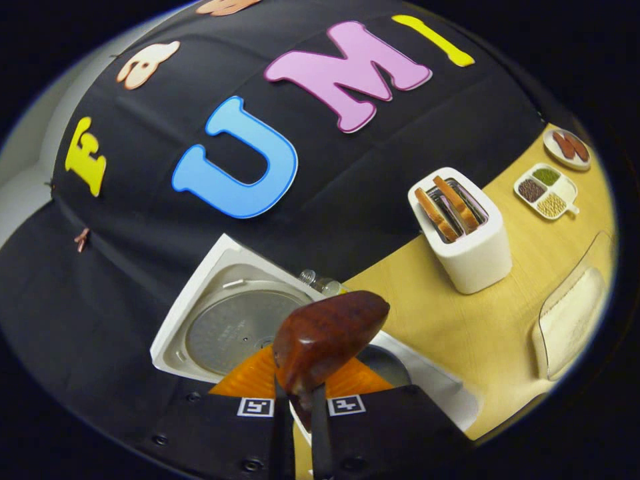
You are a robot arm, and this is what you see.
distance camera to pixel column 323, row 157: 18 in
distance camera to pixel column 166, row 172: 17 in
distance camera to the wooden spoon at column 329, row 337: 3 in
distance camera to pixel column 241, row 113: 15 in
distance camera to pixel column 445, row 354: 11 in
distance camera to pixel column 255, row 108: 15 in
